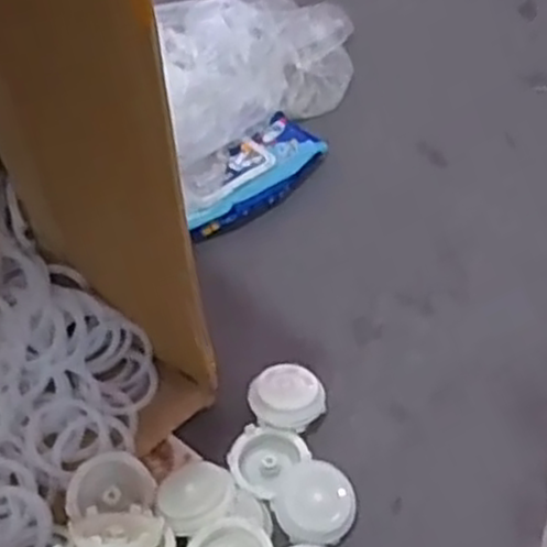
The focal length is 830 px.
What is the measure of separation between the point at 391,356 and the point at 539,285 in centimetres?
15.7

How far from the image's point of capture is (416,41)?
96.4 cm

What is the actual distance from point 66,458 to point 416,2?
2.300ft

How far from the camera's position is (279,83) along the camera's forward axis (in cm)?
86.8

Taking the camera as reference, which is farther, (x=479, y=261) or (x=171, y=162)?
(x=479, y=261)

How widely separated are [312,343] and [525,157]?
1.044ft

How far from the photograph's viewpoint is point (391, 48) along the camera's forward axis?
956 millimetres

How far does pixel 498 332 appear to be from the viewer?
70.0 cm

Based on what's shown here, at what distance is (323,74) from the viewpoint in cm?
91.2

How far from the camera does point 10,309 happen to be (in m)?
0.626

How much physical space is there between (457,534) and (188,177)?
0.404 meters

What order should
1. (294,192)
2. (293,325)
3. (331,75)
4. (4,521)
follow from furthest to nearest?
1. (331,75)
2. (294,192)
3. (293,325)
4. (4,521)

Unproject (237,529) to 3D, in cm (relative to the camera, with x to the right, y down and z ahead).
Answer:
(-2.4, 17.5, 57.7)

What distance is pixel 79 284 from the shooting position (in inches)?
25.67

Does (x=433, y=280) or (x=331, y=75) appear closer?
(x=433, y=280)

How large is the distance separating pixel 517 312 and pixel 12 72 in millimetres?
454

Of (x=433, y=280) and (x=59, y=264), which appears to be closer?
(x=59, y=264)

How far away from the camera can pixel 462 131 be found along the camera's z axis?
856 mm

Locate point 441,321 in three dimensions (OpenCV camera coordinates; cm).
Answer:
(14.6, 4.2, 70.9)

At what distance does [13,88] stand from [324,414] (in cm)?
33.3

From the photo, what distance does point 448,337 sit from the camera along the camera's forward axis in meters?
0.700

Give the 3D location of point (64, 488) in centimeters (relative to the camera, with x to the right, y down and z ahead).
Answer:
(-14.8, 15.2, 60.8)

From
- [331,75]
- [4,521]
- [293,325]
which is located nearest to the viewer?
[4,521]
